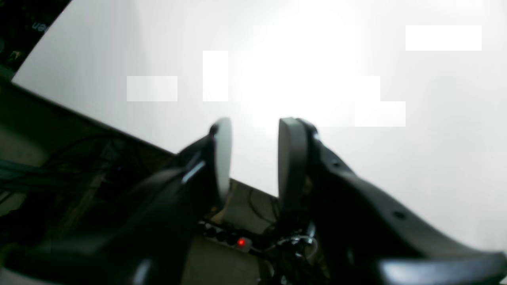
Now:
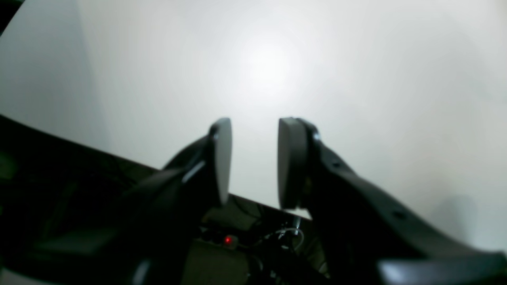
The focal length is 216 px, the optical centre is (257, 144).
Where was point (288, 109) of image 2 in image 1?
[323, 115]
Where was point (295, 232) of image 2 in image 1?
[309, 241]
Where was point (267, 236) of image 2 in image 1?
[280, 242]
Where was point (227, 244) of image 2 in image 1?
[240, 246]
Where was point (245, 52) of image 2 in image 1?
[283, 59]
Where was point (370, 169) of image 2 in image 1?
[401, 178]
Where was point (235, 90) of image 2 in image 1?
[273, 95]
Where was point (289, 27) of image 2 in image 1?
[326, 38]
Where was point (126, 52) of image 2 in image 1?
[176, 55]
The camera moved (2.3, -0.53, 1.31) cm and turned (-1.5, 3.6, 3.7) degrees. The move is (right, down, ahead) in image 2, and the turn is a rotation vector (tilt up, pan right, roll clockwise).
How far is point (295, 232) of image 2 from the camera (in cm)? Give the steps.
Same point in image 1: (309, 241)
Lens distortion: small
Without the rotation = (309, 241) rotated by (1.5, -3.6, -3.7) degrees = (300, 230)
Parallax in x = 300 - 295 = 5 px, too small to triangulate
Depth ~ 88.7 cm
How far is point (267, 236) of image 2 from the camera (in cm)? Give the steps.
Same point in image 1: (280, 242)
Lens distortion: small
Without the rotation = (280, 242) rotated by (1.5, -3.6, -3.7) degrees = (272, 234)
Parallax in x = 272 - 267 = 5 px, too small to triangulate
Depth ~ 86.4 cm
